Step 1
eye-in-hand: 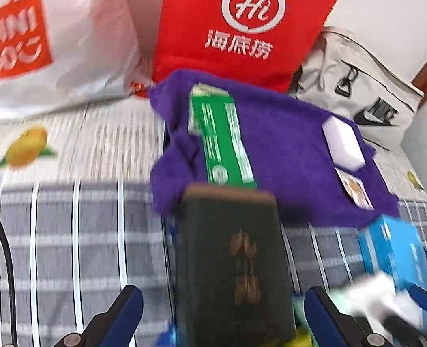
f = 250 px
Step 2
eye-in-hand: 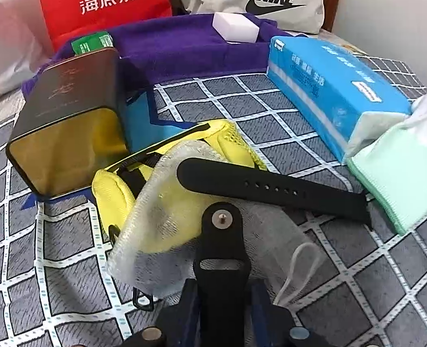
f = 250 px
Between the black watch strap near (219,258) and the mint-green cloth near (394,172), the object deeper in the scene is the mint-green cloth.
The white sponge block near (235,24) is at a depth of 329 mm.
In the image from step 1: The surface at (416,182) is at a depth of 460 mm.
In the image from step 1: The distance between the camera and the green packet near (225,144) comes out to 283 mm.
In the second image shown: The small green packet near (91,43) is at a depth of 292 mm.
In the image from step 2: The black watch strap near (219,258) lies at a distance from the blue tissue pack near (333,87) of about 150 mm.
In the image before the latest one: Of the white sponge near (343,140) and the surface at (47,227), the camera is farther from the white sponge near (343,140).
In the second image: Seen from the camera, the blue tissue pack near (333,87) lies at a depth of 168 mm.
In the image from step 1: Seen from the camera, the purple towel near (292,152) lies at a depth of 338 mm.
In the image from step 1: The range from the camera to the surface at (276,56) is 347 mm.
